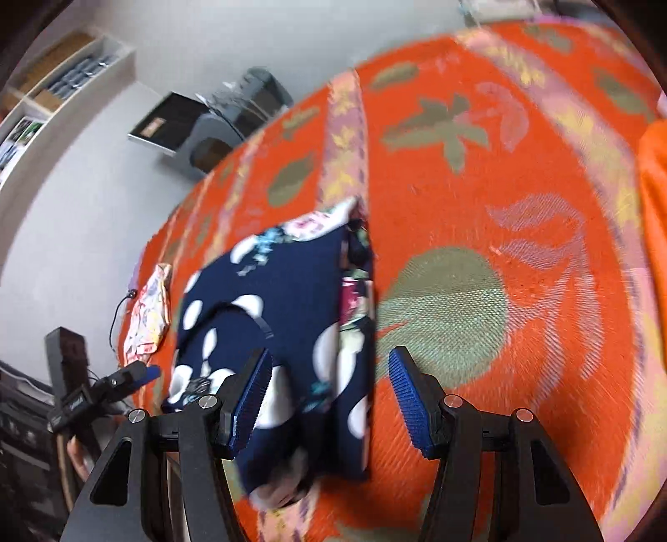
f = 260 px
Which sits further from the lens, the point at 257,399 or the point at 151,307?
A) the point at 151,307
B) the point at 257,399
A)

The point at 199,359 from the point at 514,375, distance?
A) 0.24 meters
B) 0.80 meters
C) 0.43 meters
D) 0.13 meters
A)

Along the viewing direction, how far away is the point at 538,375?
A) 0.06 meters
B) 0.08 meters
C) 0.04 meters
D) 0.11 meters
B)

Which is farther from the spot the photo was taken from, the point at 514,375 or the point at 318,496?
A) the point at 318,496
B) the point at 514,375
A)

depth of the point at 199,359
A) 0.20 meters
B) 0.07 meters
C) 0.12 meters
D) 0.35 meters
A)

